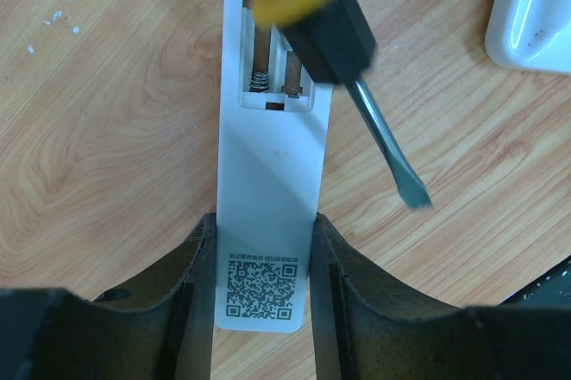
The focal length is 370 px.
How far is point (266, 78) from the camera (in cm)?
11.6
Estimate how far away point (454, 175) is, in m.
0.147
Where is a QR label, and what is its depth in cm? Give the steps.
Location: (261, 281)
Endpoints: (228, 288), (293, 292)
Apparent span = sqrt((293 - 228)^2 + (292 - 288)^2) = 65 px
Actual span ≈ 2.4 cm
Depth = focal length * actual span / apparent span = 370 * 2.4 / 65 = 13.7 cm
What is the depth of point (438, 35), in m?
0.132
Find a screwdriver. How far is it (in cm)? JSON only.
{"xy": [304, 1], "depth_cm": 5.9}
